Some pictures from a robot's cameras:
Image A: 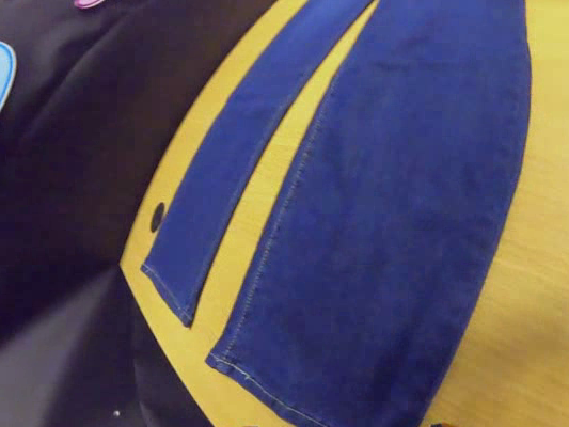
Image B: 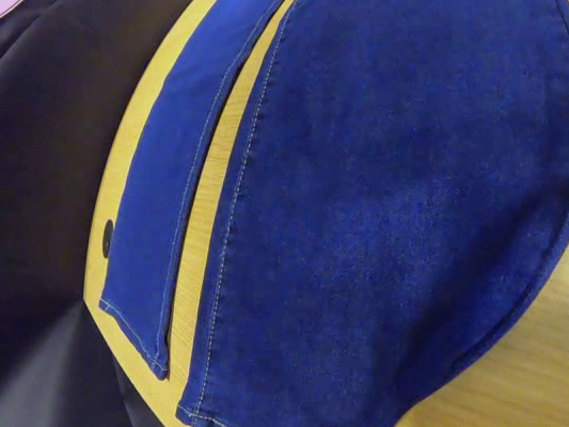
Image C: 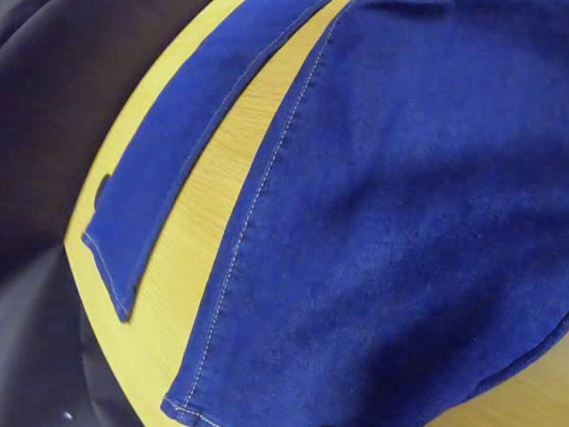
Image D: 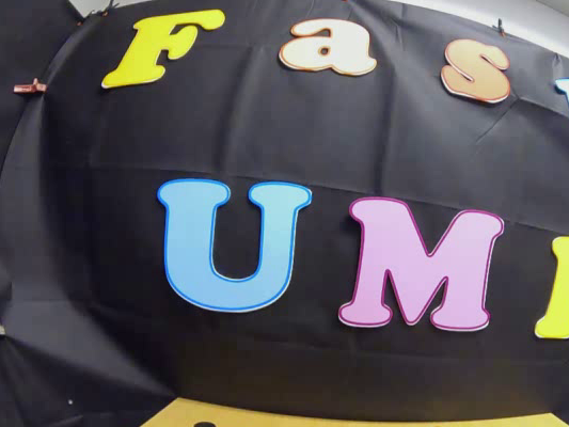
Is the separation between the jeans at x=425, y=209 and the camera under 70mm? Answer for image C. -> no
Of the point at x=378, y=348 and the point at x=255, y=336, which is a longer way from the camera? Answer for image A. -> the point at x=255, y=336
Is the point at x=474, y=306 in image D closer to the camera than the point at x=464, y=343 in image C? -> no
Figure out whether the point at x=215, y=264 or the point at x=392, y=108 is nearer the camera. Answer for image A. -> the point at x=392, y=108
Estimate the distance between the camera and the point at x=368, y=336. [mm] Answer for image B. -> about 111mm
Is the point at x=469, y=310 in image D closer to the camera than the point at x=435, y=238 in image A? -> no
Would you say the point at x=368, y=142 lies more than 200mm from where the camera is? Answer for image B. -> no
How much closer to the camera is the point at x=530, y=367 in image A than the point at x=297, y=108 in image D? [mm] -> 494mm
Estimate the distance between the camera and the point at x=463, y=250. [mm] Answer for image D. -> about 605mm
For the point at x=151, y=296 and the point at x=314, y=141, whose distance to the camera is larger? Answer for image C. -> the point at x=151, y=296
